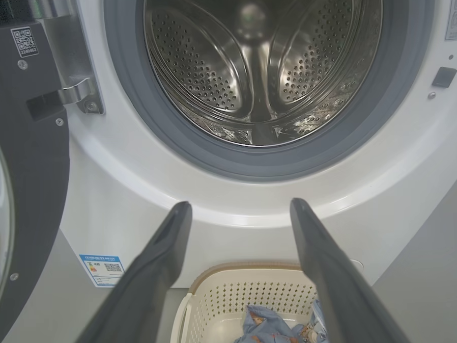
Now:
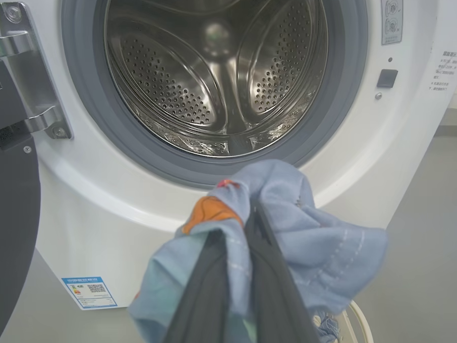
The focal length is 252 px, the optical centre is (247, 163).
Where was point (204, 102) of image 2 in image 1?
[231, 87]
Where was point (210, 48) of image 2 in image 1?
[244, 30]
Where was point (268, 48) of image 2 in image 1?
[303, 34]
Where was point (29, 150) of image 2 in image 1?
[61, 123]
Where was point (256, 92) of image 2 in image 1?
[285, 80]
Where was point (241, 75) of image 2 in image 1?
[273, 61]
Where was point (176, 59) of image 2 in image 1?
[207, 39]
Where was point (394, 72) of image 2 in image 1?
[453, 71]
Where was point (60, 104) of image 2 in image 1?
[95, 76]
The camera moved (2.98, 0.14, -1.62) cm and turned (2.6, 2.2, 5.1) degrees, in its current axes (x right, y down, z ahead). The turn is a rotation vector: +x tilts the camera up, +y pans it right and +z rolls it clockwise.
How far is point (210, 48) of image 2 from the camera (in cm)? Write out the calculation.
Match in image 1: (244, 30)
Lens distortion: small
Corrected for the turn = (244, 30) rotated by (-2.6, -2.2, -5.1) degrees = (223, 45)
Disparity in x = 223 - 210 = 13 px
Pixels from centre = 223 - 247 = -24 px
Depth = (focal length * move right - pixels from centre * move ahead) / disparity = (252 * 2.98 - (-24) * (-1.62)) / 13 = (750.96 - 38.88) / 13 = 712.08 / 13 = 54.8 cm
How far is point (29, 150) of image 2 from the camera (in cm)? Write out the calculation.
Match in image 1: (61, 123)
Lens distortion: too large to triangulate
Estimated depth ≈ 23.9 cm
